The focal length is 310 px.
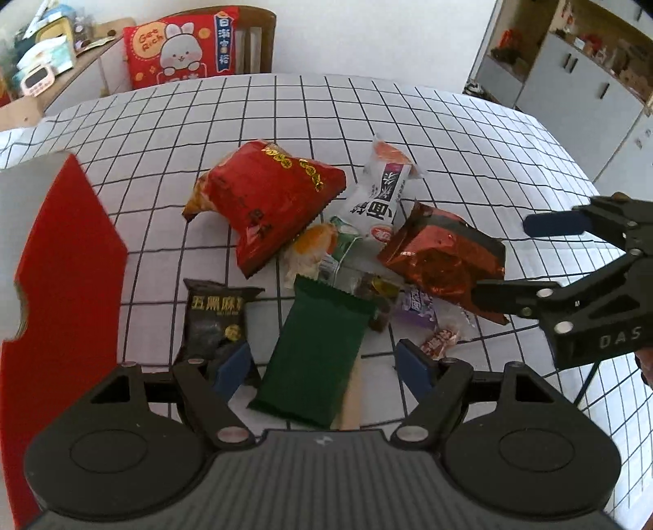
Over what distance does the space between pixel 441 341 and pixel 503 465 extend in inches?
6.06

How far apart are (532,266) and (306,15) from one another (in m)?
0.991

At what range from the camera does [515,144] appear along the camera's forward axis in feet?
1.269

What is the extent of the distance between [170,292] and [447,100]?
19.39 inches

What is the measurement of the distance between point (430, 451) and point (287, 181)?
0.594 feet

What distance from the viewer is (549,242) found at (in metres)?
0.281

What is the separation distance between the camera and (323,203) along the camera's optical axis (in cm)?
22.3

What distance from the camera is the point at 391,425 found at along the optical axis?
17.4 cm

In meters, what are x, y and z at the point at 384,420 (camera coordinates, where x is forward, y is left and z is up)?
(0.176, -0.039, -0.096)

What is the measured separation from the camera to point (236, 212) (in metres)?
0.190

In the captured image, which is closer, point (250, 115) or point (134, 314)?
point (134, 314)

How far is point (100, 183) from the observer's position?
25.4cm

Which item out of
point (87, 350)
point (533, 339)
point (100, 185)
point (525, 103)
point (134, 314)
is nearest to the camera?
point (87, 350)

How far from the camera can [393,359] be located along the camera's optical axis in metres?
0.199

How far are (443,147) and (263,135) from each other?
218mm

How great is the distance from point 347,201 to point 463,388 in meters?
0.201

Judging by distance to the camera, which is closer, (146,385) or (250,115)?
(146,385)

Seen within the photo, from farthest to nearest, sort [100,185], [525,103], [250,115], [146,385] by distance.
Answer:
1. [525,103]
2. [250,115]
3. [100,185]
4. [146,385]

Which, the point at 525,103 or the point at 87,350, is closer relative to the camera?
the point at 87,350

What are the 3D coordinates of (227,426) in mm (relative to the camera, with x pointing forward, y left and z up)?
(61, 22, -35)

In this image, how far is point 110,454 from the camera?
0.045 meters

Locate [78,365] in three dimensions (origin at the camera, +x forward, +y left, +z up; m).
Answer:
(0.124, 0.137, -0.053)

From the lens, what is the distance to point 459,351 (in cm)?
20.6
